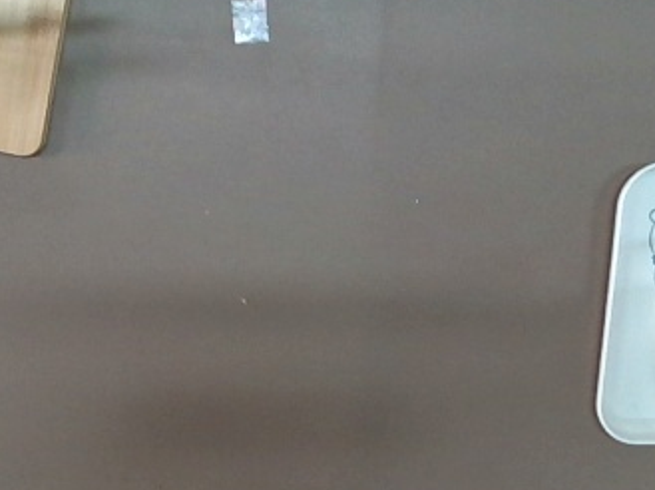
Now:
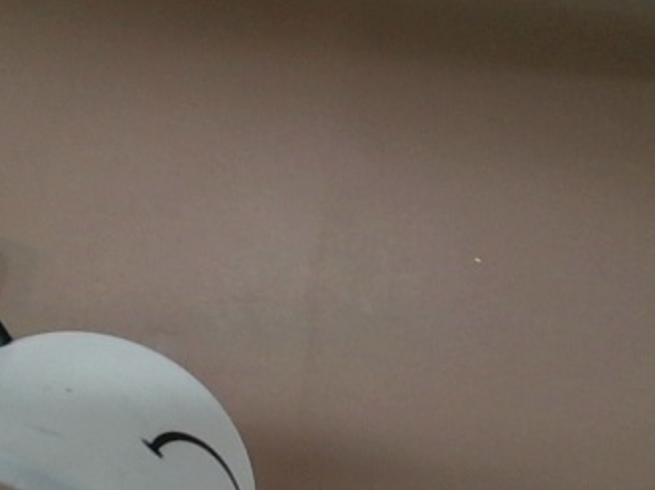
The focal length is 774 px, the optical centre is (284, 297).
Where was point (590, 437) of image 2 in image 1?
[644, 68]
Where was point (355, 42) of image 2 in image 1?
out of view
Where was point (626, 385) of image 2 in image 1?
out of view
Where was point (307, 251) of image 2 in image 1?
out of view
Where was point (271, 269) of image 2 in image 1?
out of view
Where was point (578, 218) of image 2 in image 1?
out of view
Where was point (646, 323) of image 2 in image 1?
out of view
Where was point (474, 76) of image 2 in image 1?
out of view
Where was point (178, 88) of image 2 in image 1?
out of view
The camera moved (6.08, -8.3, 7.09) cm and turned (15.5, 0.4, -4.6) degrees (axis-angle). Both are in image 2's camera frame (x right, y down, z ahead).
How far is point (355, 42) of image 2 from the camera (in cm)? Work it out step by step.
Match in image 1: out of view, so can't triangulate
Depth by eye ≈ 51.9 cm
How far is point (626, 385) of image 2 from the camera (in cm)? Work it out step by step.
Match in image 1: out of view, so can't triangulate
Depth by eye ≈ 51.0 cm
